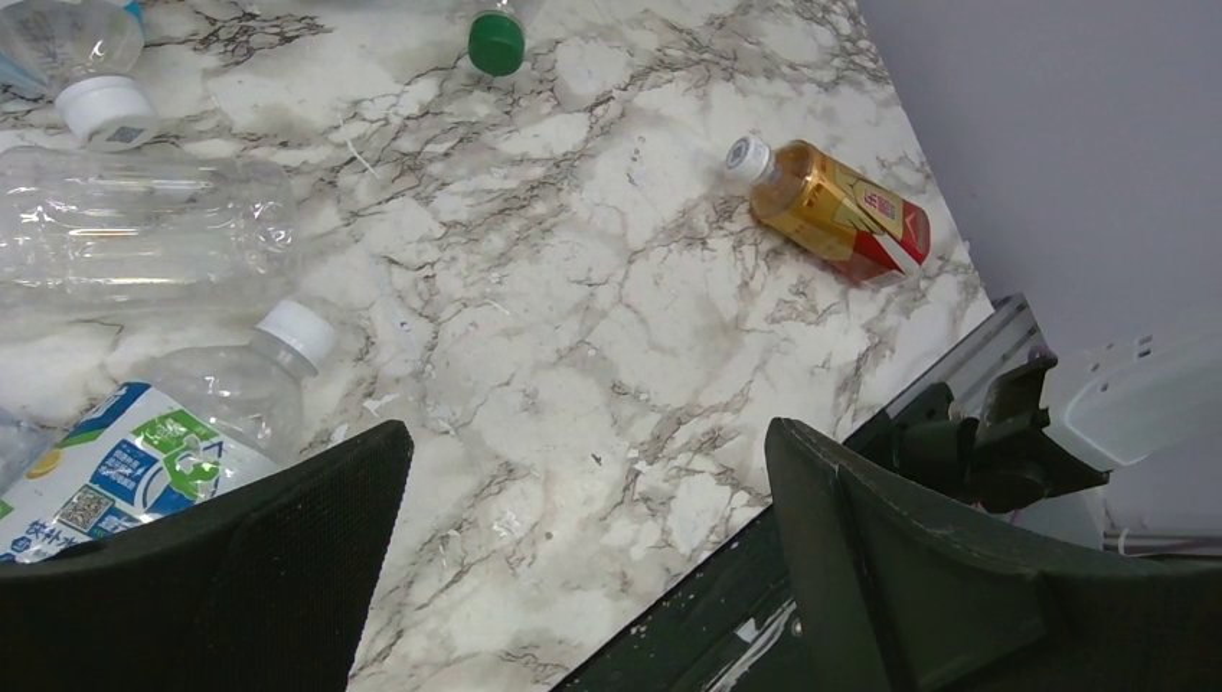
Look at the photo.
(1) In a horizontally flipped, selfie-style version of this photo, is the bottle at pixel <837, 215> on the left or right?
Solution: Left.
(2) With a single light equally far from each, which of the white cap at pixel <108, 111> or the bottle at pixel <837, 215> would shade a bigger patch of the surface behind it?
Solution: The bottle.
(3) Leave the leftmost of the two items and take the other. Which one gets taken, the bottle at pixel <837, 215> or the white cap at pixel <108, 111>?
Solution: The bottle.
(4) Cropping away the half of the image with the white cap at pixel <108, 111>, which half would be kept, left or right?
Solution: Right.
